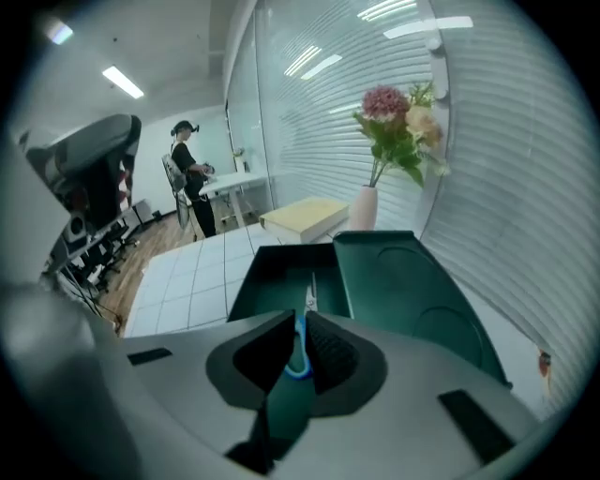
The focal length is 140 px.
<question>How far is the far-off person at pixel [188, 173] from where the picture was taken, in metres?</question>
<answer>around 1.154 m</answer>
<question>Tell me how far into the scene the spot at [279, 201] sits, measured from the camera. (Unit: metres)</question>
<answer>around 1.080 m</answer>
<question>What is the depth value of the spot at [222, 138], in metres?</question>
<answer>around 2.782 m</answer>
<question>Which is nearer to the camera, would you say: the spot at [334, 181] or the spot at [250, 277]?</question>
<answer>the spot at [250, 277]</answer>
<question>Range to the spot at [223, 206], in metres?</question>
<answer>around 2.353 m</answer>
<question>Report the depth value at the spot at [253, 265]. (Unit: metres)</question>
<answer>around 0.200 m</answer>
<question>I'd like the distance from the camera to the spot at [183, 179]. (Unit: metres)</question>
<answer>around 1.141 m</answer>
